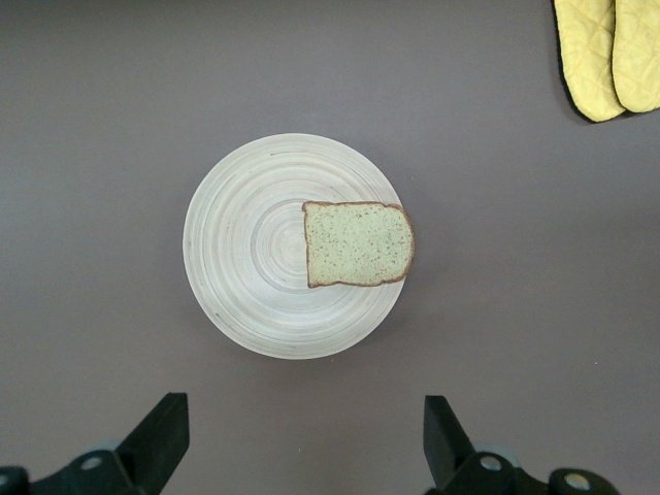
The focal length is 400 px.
In this picture, how far from the camera is the spot at (453, 336)? I need it in cm. Digits only.
57.2

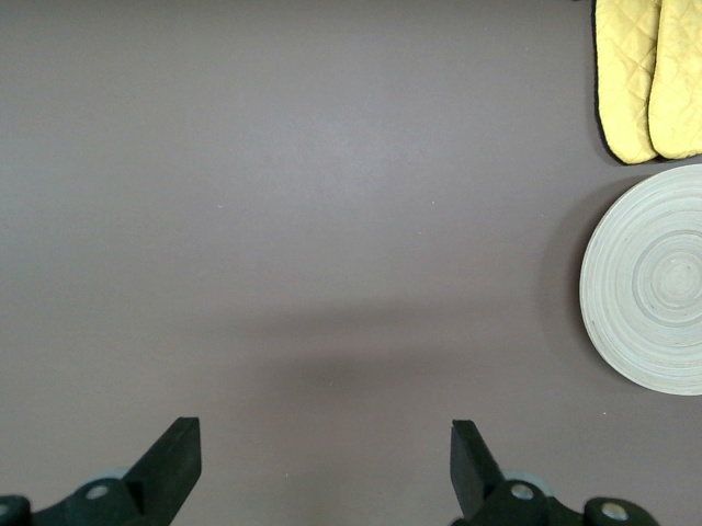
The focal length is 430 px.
In this picture, how far from the camera is the spot at (463, 127)? I need it in cm. Digits only.
54.4

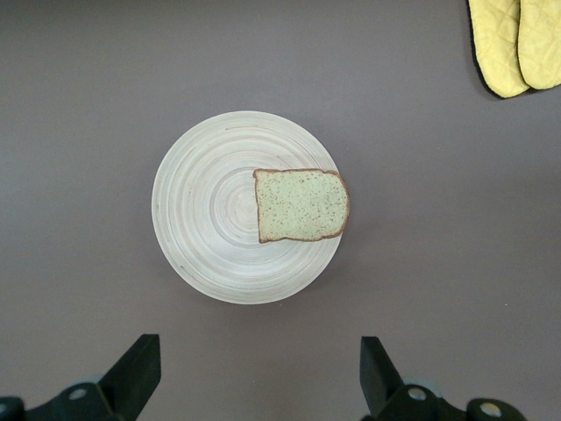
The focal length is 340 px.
In this picture, how far from the camera is the spot at (531, 206)? I need it in cm. Digits only.
54.7

